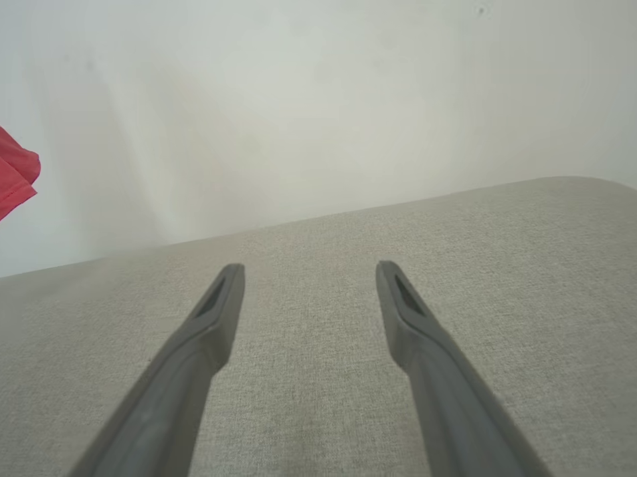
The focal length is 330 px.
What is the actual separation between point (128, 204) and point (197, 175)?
0.142 metres

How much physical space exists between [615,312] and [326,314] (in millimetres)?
186

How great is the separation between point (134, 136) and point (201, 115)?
11.7cm

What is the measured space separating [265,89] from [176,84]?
136mm

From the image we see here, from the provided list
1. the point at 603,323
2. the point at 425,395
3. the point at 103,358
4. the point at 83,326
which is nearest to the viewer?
the point at 425,395

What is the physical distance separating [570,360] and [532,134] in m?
0.483

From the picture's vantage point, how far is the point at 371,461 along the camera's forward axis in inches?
5.78

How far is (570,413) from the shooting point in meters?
0.147

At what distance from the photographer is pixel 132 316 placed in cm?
28.3

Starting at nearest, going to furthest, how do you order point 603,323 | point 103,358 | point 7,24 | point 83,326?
point 603,323 → point 103,358 → point 83,326 → point 7,24

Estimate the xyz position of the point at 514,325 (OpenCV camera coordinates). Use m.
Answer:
(0.124, 0.055, 0.199)

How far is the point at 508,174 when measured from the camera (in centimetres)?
56.4

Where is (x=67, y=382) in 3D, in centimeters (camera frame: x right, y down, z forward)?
(-18.0, 10.3, 22.6)

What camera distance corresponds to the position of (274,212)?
1.975ft

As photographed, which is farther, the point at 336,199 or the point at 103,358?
the point at 336,199

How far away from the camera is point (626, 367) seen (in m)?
0.161

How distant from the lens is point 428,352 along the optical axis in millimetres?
73

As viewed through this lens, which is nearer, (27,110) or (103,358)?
(103,358)

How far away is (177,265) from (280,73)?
1.076ft

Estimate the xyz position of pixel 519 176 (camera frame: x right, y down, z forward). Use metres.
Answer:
(0.346, -0.107, 0.564)

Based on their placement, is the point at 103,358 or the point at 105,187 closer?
the point at 103,358

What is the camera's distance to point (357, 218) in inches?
15.91

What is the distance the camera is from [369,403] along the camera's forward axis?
172 mm
